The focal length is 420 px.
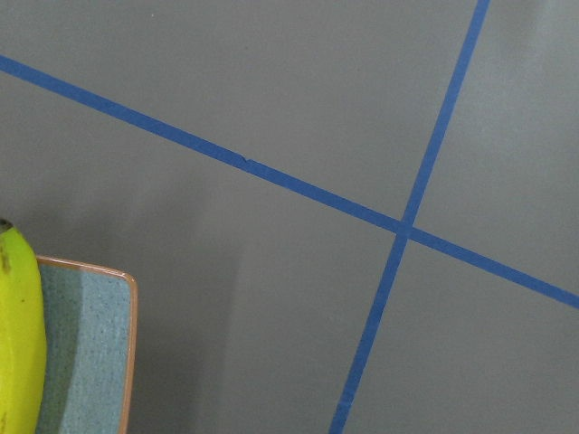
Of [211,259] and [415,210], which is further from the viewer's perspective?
[415,210]

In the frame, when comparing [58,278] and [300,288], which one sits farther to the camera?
[300,288]

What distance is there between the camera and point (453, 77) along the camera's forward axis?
34.4 centimetres

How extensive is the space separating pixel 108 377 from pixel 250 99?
0.682ft

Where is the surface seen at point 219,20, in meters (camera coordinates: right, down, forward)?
(-0.053, -0.149, 0.315)

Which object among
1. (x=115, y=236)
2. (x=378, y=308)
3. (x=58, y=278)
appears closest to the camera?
(x=58, y=278)

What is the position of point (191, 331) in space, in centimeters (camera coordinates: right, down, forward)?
(-6.9, 8.0, 29.7)

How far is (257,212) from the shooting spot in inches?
12.21

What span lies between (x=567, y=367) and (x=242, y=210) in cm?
29.6

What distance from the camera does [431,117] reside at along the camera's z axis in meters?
0.338

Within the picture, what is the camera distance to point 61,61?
0.294m

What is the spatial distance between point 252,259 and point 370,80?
0.168 meters

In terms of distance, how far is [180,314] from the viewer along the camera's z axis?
0.296 meters

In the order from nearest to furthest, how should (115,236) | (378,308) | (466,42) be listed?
(115,236)
(378,308)
(466,42)

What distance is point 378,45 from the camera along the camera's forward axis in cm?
33.5

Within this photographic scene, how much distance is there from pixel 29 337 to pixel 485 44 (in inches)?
15.21

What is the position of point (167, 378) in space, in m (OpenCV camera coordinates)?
(-0.085, 0.111, 0.292)

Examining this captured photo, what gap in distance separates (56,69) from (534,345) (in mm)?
421

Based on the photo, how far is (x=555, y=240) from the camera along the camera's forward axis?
35.0cm

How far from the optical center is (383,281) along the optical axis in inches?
12.71

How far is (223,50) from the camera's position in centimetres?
31.4

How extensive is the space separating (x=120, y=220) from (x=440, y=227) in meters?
0.241
